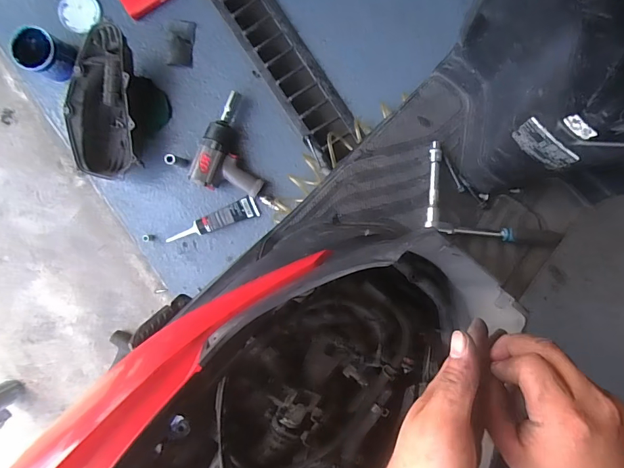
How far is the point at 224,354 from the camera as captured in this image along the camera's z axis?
19.67 inches

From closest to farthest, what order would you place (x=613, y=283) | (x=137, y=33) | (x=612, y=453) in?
1. (x=612, y=453)
2. (x=613, y=283)
3. (x=137, y=33)

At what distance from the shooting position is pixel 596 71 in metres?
0.376

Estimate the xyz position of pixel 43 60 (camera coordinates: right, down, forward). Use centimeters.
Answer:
(-63.8, -41.5, 100.4)

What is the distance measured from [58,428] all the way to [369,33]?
0.984 meters

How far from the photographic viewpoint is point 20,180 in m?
1.097

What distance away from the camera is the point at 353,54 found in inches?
39.04

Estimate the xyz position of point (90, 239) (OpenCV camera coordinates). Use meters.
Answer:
(-0.566, 0.015, 1.067)

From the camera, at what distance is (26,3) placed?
108.1 cm

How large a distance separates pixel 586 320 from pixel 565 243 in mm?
208

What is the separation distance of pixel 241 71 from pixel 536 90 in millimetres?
758

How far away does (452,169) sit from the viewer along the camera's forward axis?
704mm

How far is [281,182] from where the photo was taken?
40.00 inches

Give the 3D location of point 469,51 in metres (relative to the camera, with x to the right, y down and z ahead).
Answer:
(0.257, -0.295, 0.629)

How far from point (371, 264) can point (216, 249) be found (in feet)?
2.459

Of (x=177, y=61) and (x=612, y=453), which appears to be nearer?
(x=612, y=453)

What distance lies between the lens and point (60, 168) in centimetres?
107.7

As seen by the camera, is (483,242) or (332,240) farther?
(483,242)

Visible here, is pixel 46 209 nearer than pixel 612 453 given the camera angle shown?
No

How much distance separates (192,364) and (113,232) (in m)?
0.817

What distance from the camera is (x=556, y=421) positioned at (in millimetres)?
229

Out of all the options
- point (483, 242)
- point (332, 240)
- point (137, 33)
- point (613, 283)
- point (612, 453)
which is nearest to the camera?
point (612, 453)

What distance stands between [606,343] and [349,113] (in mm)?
872
